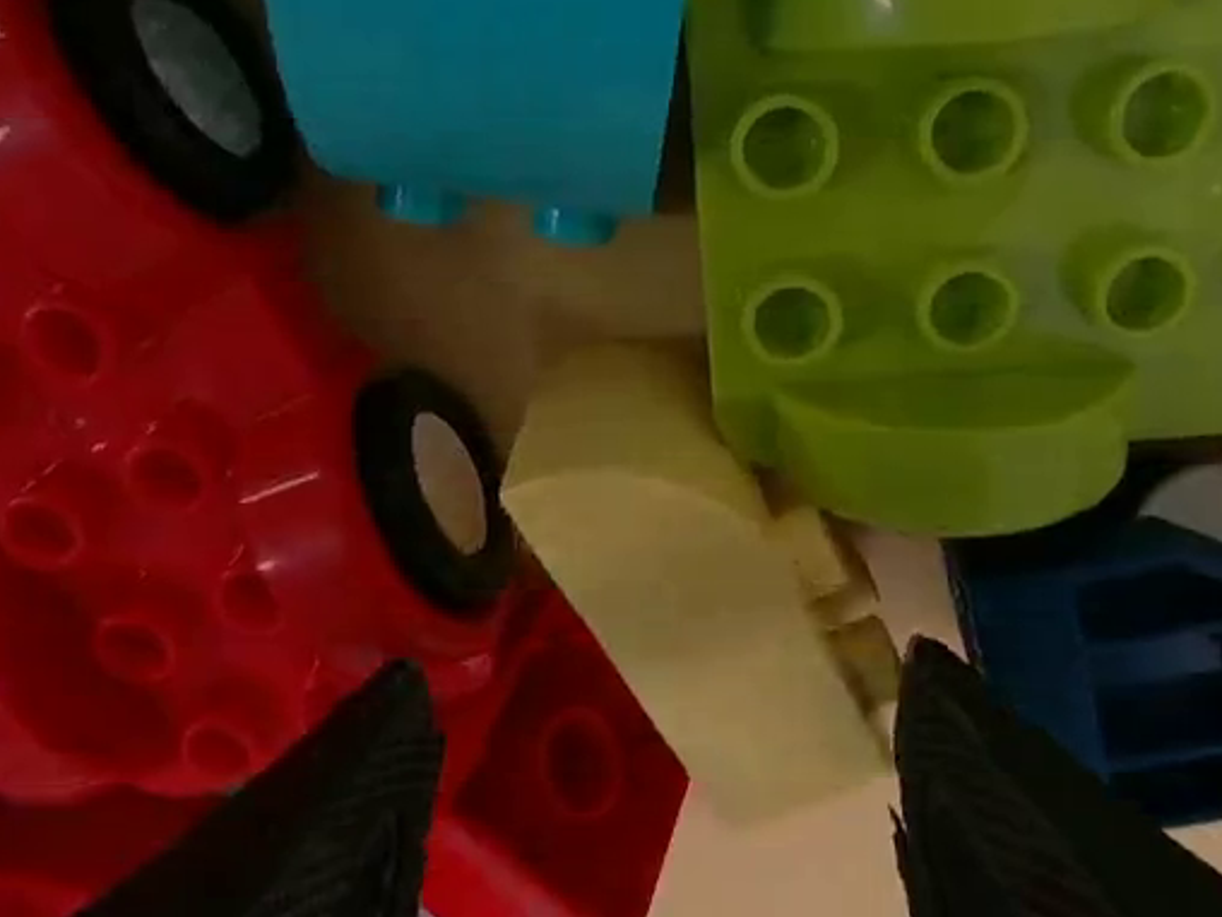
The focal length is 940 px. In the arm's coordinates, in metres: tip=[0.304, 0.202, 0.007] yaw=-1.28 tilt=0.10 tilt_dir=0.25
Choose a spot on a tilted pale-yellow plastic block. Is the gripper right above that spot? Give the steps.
Tilted pale-yellow plastic block: pixel (689, 614)
Going straight down, the gripper lands at: (665, 699)
Offset right in the picture ≈ 0.002 m
Offset up in the picture ≈ 0.011 m
Picture right, in the arm's axes = (cos(yaw), sin(yaw)) = (cos(-1.28), sin(-1.28)) = (0.287, -0.958)
Picture up, in the arm's axes = (-sin(yaw), cos(yaw)) = (0.958, 0.287)
Move = offset right × picture right + offset up × picture up = 0.002 × (0.287, -0.958) + 0.011 × (0.958, 0.287) = (0.011, 0.001) m
Goal = tip + move = (0.304, 0.202) + (0.011, 0.001) = (0.315, 0.203) m
Distance to move = √(0.011² + 0.001²) = 0.011 m
Lined up (within 0.02 m)? 0.011 < 0.02, so yes
